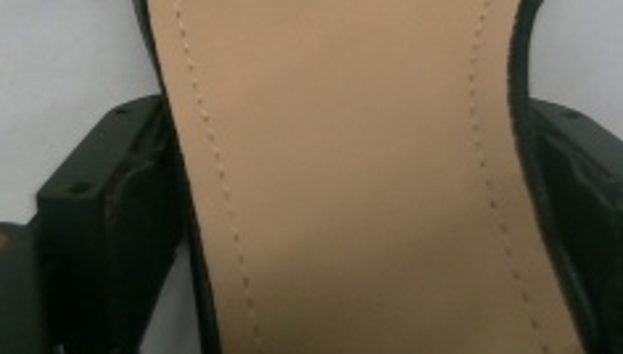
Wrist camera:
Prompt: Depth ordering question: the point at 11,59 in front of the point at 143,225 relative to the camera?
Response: no

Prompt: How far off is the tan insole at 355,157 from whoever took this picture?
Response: 83 mm

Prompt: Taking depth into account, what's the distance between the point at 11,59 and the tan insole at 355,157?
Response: 70 mm

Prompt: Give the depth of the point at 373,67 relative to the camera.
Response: 85 mm

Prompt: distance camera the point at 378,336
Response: 78 mm

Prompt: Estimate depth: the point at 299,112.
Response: 84 mm

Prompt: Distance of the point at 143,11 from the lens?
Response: 87 mm

